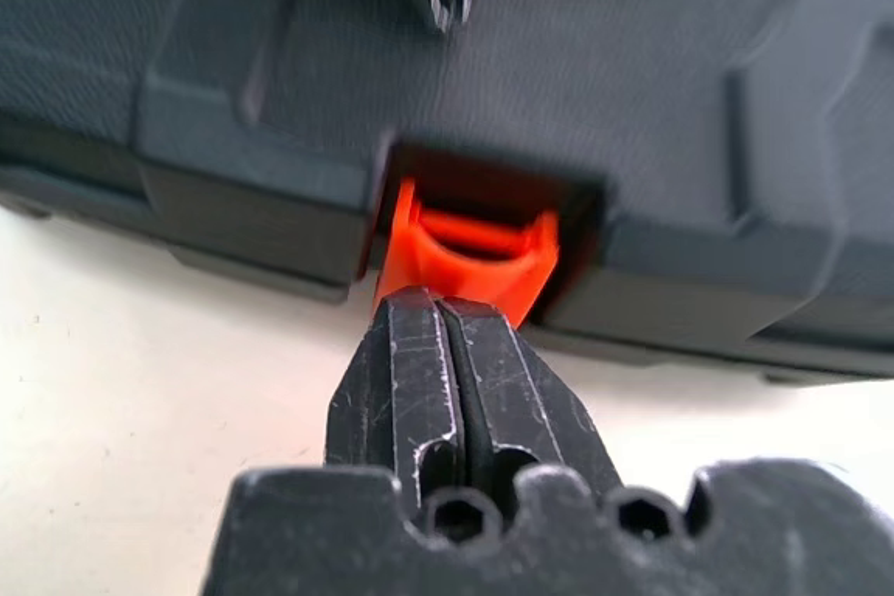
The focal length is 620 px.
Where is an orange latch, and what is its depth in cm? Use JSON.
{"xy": [495, 264], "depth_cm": 10.1}
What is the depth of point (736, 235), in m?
0.102
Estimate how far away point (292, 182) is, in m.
0.098
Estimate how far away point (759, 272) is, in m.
0.102
